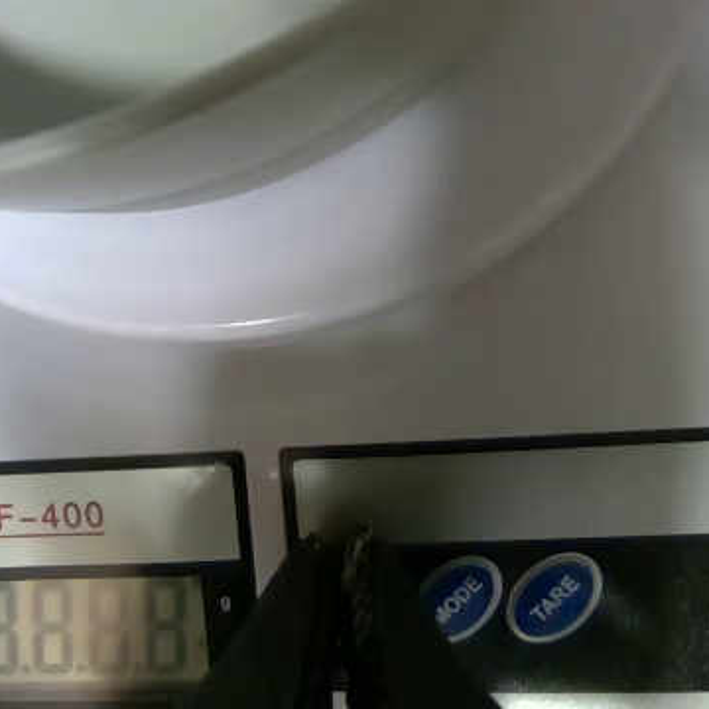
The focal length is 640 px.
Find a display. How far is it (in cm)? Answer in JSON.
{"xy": [34, 631], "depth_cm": 10.2}
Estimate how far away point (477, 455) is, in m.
0.094
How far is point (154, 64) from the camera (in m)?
0.083
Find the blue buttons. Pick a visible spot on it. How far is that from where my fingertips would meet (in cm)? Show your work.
Where the fingertips would meet: at (339, 582), depth: about 9.5 cm
Blue buttons: at (558, 597), depth: about 9.4 cm
Forward = object depth - fingertip depth = 9.4 - 9.5 = -0.1 cm
Right of the fingertips: about 3.2 cm
Down from the fingertips: about 0.2 cm
Straight-line distance = sqrt(forward^2 + right^2 + down^2) = sqrt((-0.1)^2 + 3.2^2 + 0.2^2) = 3.2 cm
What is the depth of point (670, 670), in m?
0.093
